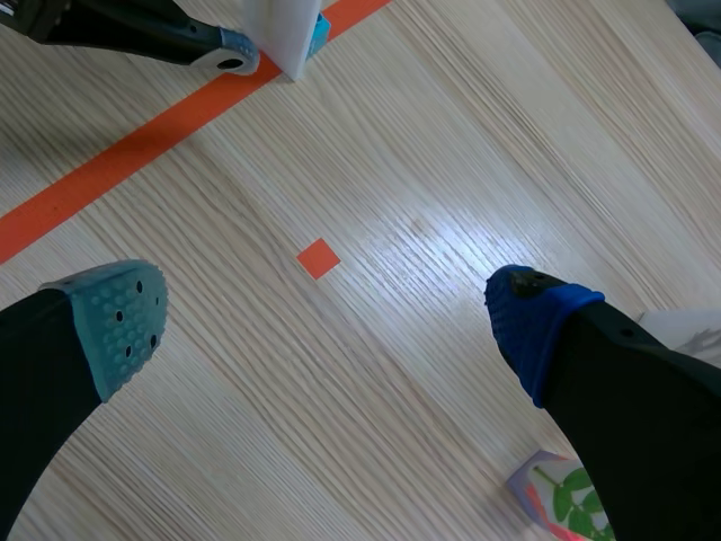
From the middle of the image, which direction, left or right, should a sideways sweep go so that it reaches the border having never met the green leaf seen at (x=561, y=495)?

left

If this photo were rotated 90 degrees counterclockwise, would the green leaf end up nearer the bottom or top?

top

